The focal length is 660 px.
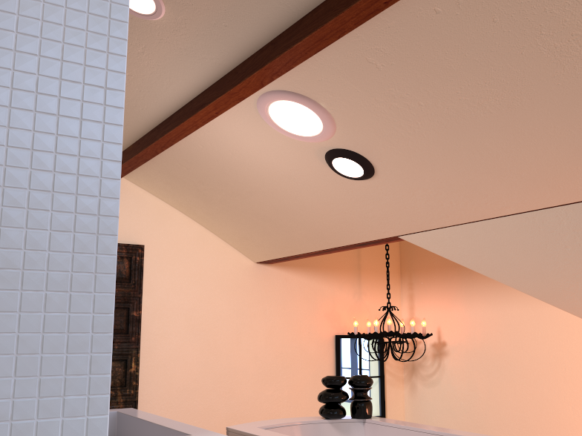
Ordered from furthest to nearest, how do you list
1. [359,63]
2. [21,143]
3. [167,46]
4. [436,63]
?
[167,46]
[359,63]
[436,63]
[21,143]

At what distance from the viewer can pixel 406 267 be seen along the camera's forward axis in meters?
5.30

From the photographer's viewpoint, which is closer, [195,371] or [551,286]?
[551,286]

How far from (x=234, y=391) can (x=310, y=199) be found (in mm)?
1657

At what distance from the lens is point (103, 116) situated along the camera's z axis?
626 millimetres

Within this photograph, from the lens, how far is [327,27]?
2.15m

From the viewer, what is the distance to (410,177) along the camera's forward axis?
2886mm

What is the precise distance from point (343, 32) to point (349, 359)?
323 centimetres

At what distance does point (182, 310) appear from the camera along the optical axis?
4306 mm

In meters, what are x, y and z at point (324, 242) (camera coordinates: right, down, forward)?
(0.20, 0.14, 3.84)

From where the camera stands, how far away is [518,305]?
4334 mm

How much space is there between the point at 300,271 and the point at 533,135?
2.72 m

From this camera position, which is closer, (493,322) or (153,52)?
(153,52)

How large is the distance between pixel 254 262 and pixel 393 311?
1.30 m

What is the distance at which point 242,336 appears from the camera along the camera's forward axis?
4505 millimetres

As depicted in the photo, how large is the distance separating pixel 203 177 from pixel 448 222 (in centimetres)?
144

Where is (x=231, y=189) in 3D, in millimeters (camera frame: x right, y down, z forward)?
(-342, -163, 3766)

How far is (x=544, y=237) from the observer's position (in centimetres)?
273

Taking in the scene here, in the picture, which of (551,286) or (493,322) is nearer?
(551,286)

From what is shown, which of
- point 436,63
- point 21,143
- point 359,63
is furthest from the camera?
point 359,63

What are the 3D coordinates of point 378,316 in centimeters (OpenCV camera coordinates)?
(69, 77, 516)

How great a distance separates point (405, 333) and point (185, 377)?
167 centimetres

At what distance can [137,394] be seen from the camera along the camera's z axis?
4.00m
